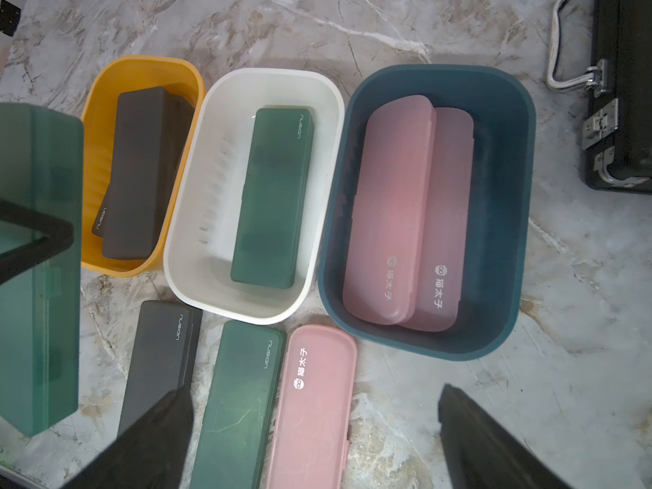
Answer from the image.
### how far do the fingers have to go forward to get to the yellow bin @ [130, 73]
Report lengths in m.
approximately 0.360 m

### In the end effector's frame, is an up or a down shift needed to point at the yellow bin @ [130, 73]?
up

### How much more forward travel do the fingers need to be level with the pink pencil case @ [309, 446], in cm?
approximately 11.0 cm

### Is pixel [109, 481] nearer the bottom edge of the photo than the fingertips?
yes

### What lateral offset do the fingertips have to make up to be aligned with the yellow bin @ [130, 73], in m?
left: 0.245 m

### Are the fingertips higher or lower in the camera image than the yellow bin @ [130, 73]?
lower

